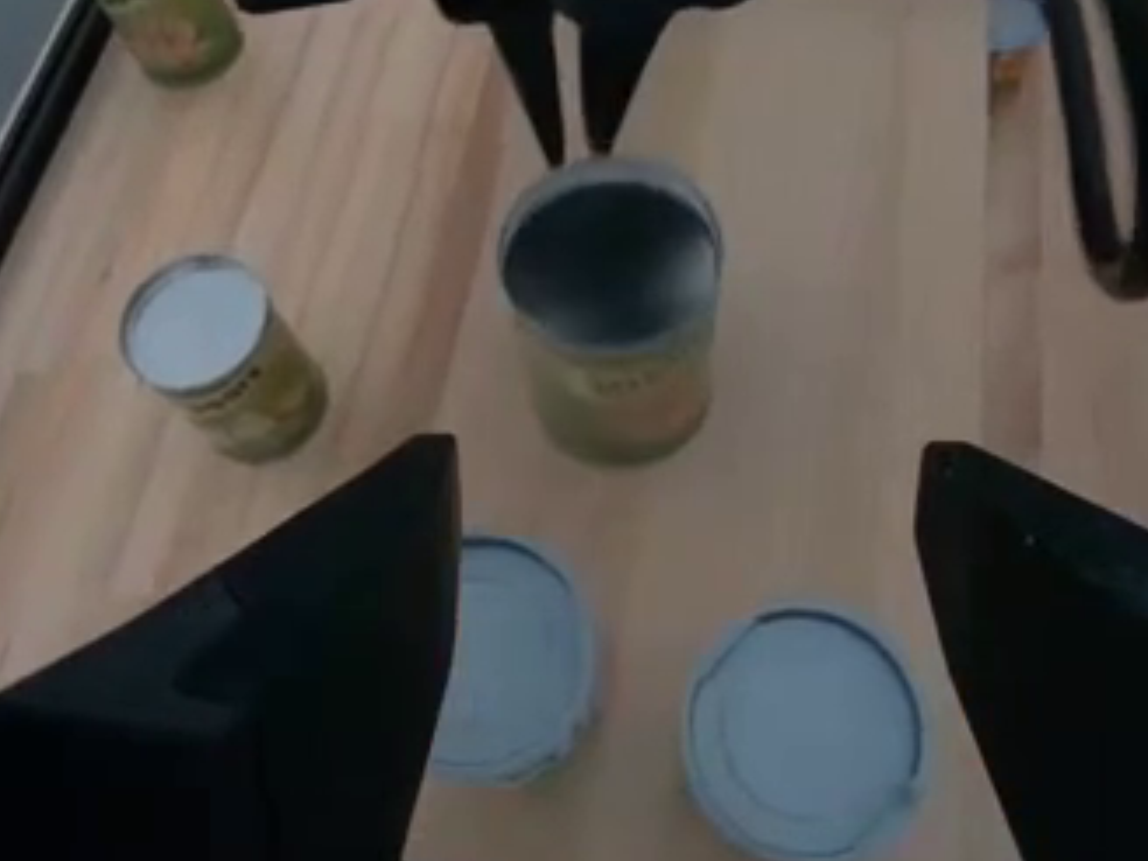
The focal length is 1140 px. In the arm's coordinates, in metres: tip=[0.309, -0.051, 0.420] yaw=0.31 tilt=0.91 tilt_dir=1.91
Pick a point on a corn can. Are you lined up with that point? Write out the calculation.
Corn can: pixel (614, 257)
Where the gripper would land, going straight down: (681, 854)
Offset right in the picture ≈ -0.017 m
Offset up in the picture ≈ 0.153 m
Picture right, in the arm's axes = (cos(yaw), sin(yaw)) = (cos(0.31), sin(0.31)) = (0.952, 0.305)
Picture up, in the arm's axes = (-sin(yaw), cos(yaw)) = (-0.305, 0.952)
Move = offset right × picture right + offset up × picture up = -0.017 × (0.952, 0.305) + 0.153 × (-0.305, 0.952) = (-0.063, 0.140) m
New position = tip + move = (0.309, -0.051) + (-0.063, 0.140) = (0.246, 0.089) m
Length of the move = √((-0.063)² + 0.140²) = 0.154 m
Lined up (within 0.02 m)? 0.154 ≥ 0.02, so no
